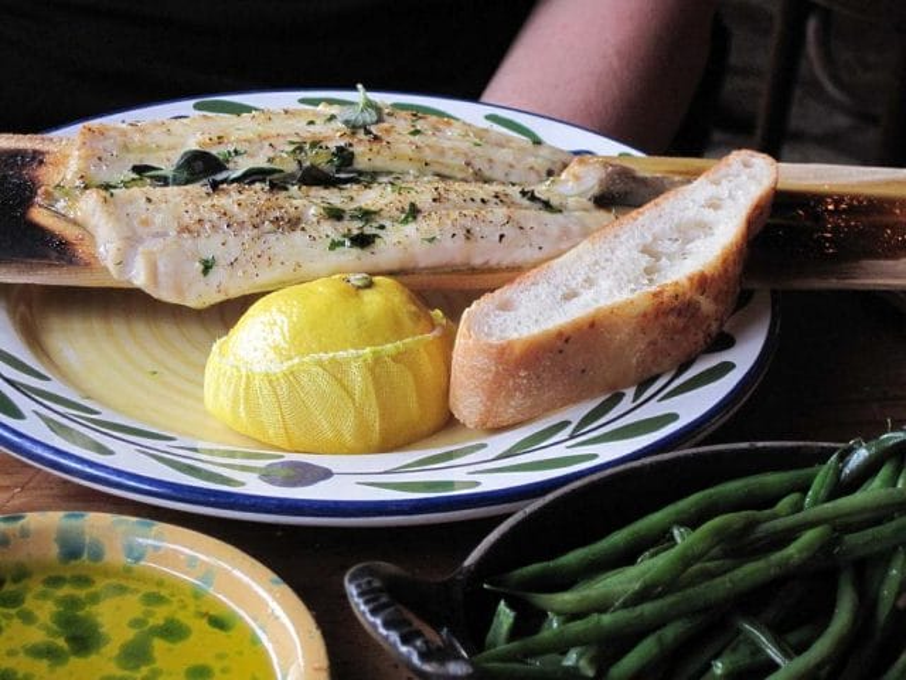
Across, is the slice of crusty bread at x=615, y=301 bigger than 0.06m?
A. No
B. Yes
A.

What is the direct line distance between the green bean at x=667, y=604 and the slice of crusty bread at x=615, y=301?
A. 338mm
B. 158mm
B.

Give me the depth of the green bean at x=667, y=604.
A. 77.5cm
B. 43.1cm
B.

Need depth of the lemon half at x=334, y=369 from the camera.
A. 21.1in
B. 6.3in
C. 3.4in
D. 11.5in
A.

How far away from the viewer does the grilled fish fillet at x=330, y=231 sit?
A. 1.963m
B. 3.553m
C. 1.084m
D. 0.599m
D.

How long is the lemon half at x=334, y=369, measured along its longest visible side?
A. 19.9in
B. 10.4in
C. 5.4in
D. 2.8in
D.

